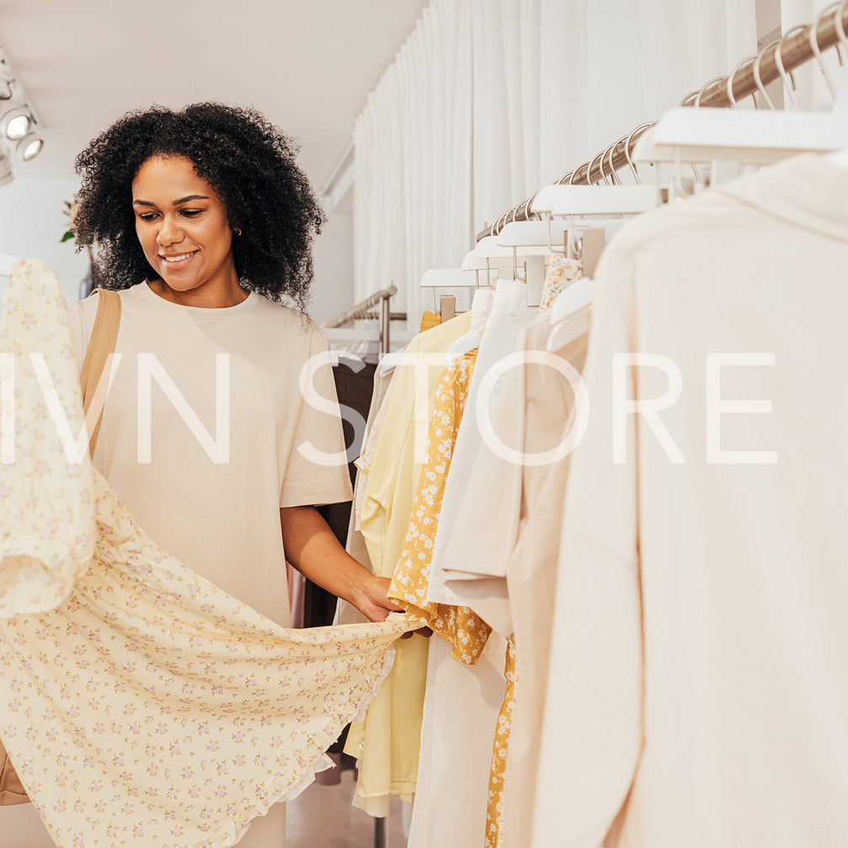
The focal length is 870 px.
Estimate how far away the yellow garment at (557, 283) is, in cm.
121.4
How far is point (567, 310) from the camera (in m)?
1.04
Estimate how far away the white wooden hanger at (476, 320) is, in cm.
158.8
